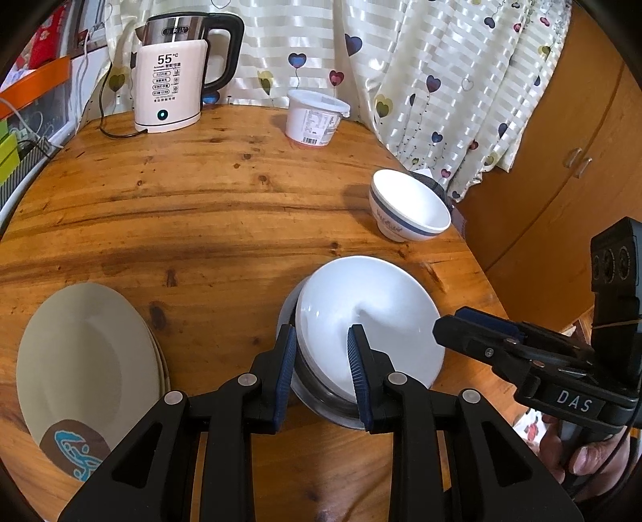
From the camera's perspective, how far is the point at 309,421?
6.26 inches

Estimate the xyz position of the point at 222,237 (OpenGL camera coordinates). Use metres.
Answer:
(-0.099, 0.032, -0.237)

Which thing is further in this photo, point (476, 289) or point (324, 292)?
point (476, 289)

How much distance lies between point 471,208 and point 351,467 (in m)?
1.087

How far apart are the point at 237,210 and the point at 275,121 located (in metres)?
0.318

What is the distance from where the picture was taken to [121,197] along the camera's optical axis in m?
0.225

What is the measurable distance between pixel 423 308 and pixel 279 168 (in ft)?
0.921

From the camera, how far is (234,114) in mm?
441

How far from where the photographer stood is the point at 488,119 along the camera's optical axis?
24.31 inches

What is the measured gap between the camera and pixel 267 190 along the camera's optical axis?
30.0cm

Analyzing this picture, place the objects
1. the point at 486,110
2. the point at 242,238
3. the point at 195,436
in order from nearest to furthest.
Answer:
the point at 195,436 → the point at 242,238 → the point at 486,110

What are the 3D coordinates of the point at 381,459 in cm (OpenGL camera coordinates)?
(5.0, -15.3, -14.9)

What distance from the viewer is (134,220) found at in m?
0.213

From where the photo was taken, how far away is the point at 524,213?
68.6 centimetres

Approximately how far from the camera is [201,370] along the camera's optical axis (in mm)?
158

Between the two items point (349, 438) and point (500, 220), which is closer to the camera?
point (349, 438)

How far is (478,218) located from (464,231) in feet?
0.786
